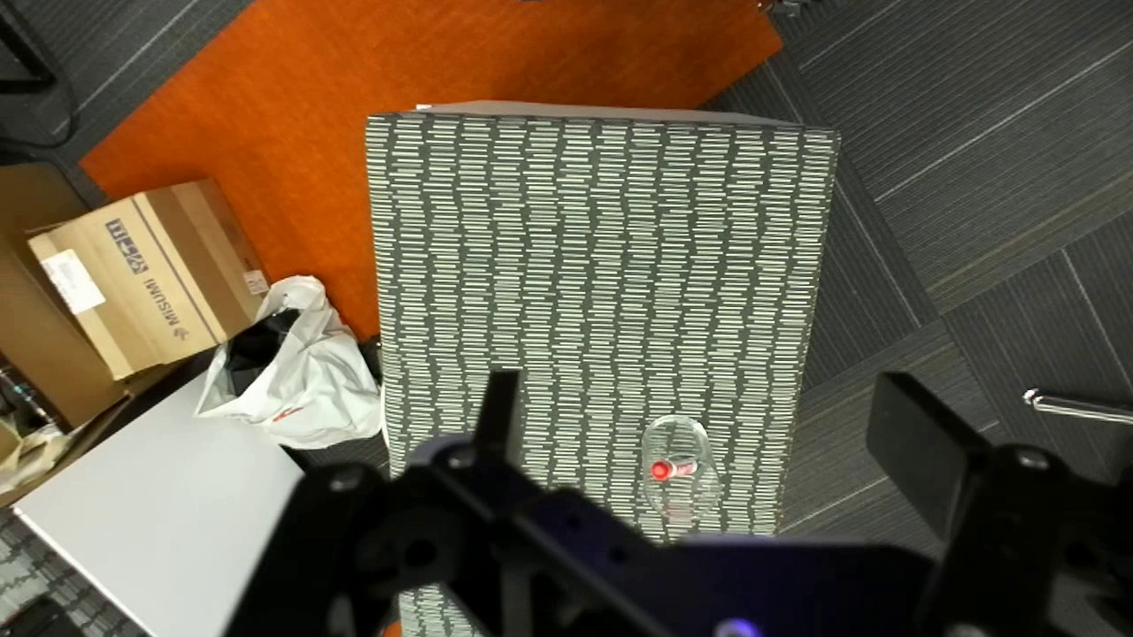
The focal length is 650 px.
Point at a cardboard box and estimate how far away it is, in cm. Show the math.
Position in the image: (151, 266)
Opposite edges: (120, 200), (188, 355)
Apparent size = sqrt((188 - 120)^2 + (355 - 200)^2) = 169 px
Physical size ≈ 28.2 cm
Distance = focal length * physical size / apparent size = 650 * 28.2 / 169 = 108.5 cm
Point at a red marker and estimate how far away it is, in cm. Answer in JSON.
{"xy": [666, 470], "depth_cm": 66.3}
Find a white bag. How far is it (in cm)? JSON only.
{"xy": [312, 399], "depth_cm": 122.7}
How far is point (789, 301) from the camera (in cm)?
69.7
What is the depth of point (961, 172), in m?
1.191
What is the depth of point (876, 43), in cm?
112.9
